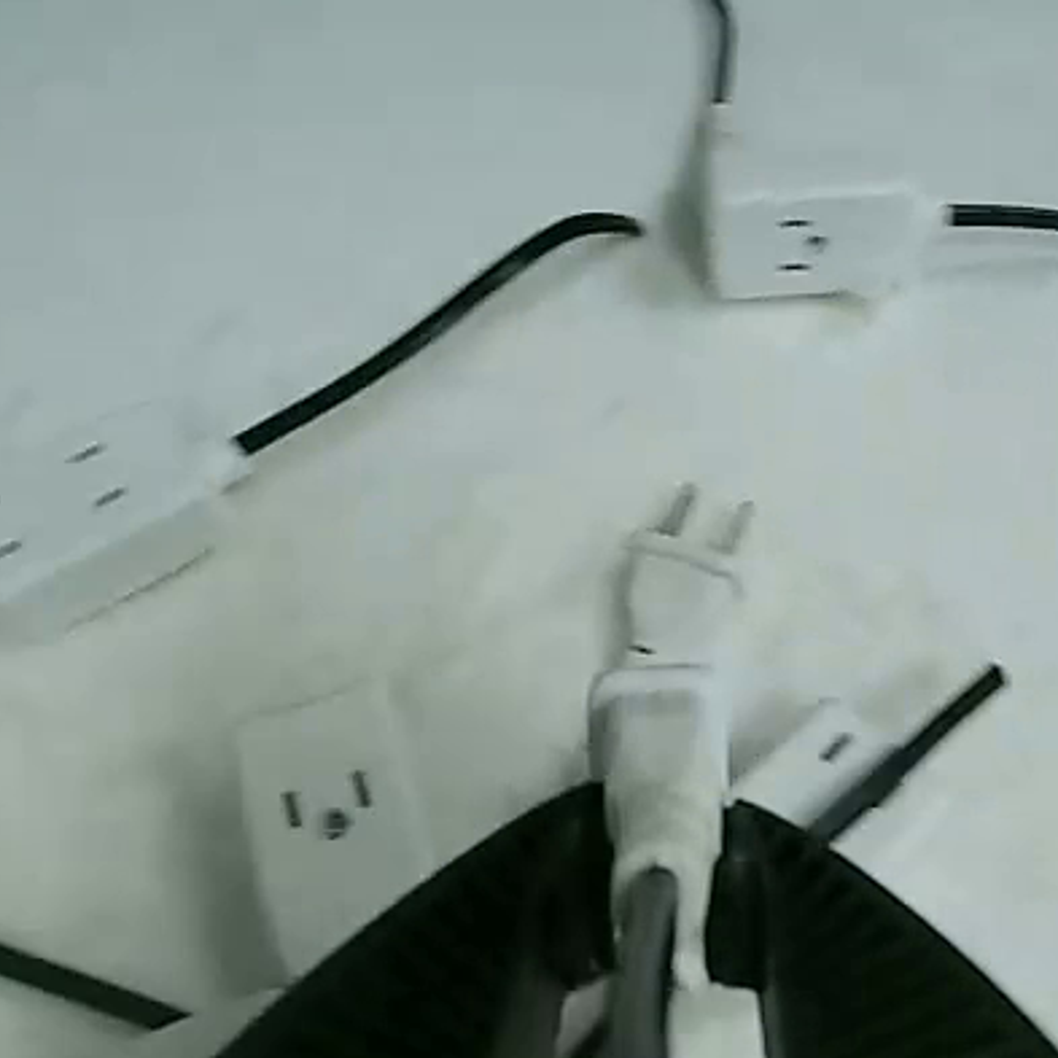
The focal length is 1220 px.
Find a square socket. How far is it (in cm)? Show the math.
Position in the image: (327, 792)
Endpoints: (250, 847), (415, 808)
Apparent size = √((415 − 250)² + (847 − 808)²) = 170 px
Real size ≈ 2.8 cm
Depth = focal length × real size / apparent size = 1220 × 2.8 / 170 = 20.1 cm
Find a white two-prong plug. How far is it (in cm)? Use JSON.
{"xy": [668, 607], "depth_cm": 25.0}
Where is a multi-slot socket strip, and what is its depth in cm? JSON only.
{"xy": [84, 496], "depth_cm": 25.1}
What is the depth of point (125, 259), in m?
0.31
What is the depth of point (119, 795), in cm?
22.9
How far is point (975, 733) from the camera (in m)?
0.24
